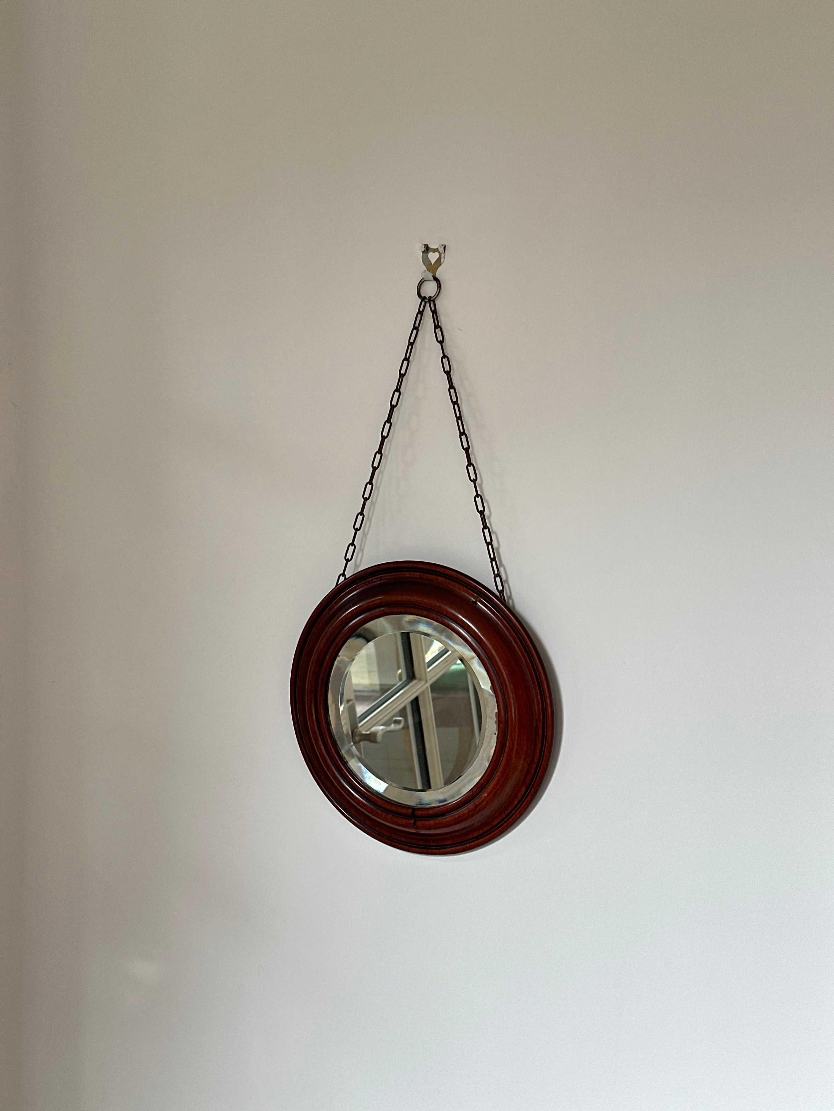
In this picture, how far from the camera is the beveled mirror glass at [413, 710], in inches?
42.5 in
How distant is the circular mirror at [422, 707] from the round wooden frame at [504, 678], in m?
0.086 m
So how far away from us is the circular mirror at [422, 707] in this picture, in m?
1.075 m
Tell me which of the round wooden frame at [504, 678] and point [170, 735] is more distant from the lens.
Point [170, 735]
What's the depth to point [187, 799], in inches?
47.4 in
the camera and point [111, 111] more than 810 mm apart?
Yes
